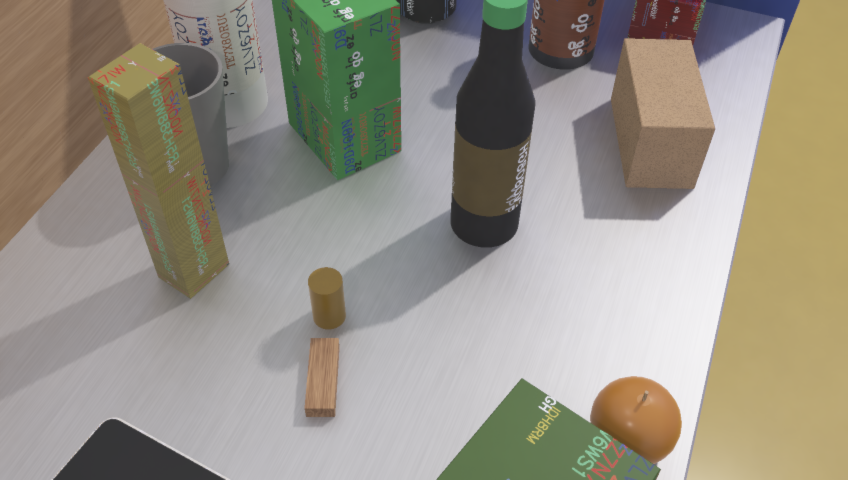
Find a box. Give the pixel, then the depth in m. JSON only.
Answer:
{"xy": [342, 78], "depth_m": 0.725}

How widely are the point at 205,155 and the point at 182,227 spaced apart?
12.2 centimetres

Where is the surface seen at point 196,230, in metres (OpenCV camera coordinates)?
(-0.175, -0.007, 0.681)

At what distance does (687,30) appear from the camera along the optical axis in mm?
889

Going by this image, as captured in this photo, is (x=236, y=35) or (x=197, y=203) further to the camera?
(x=236, y=35)

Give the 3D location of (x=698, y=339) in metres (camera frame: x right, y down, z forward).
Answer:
(0.216, 0.078, 0.698)

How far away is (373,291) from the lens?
0.725m

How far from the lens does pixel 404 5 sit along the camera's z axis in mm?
948

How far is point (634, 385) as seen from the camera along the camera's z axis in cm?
60.6

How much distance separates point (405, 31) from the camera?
3.124 feet

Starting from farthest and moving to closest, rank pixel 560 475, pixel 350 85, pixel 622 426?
pixel 350 85, pixel 622 426, pixel 560 475

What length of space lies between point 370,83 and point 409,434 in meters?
0.295

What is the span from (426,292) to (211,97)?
0.238 metres

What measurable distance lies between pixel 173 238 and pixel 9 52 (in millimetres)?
504

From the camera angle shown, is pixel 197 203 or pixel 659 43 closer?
pixel 197 203

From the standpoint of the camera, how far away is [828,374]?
155.9 centimetres

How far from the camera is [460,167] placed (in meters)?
0.702

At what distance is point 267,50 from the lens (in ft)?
3.046
